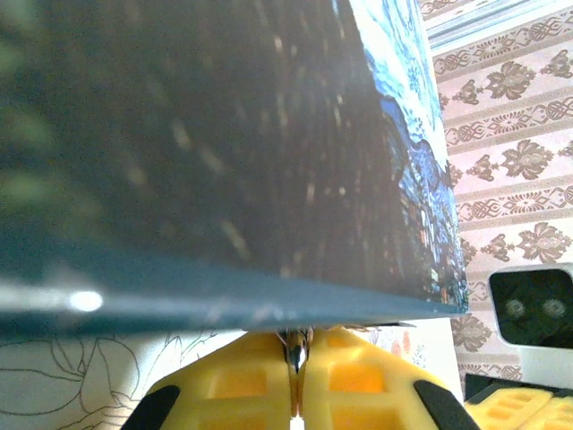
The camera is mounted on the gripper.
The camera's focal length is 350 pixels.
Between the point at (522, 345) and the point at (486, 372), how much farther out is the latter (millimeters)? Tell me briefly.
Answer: It's 408 mm farther away.
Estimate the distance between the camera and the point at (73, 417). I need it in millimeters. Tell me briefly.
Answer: It's 77 mm away.
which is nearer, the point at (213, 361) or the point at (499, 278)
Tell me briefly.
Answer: That would be the point at (213, 361).
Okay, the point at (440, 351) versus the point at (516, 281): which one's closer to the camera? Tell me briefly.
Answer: Looks like the point at (516, 281).
